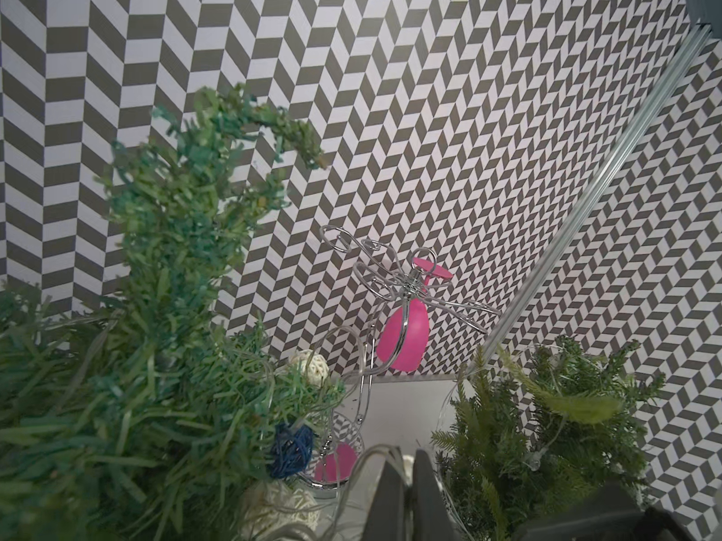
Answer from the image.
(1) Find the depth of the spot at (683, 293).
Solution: 55.5cm.
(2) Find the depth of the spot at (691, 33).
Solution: 59.5cm.
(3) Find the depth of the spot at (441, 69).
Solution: 43.9cm.
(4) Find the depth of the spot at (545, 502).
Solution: 27.0cm.
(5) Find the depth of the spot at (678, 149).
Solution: 59.9cm.
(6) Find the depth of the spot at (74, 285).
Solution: 39.8cm.
